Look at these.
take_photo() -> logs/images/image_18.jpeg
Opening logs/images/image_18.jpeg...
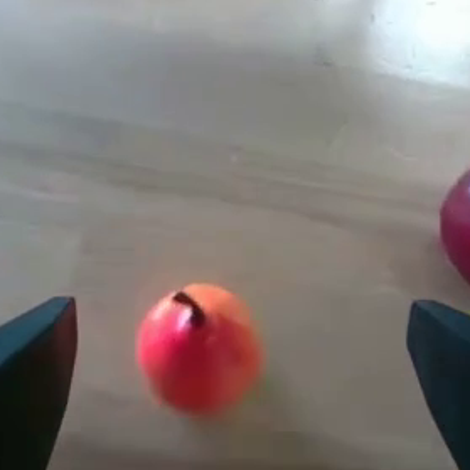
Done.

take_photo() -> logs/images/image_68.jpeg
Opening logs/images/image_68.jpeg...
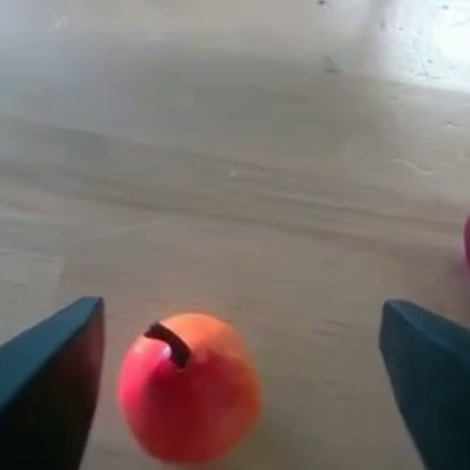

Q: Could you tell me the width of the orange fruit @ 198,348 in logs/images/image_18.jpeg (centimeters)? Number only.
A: 3.0
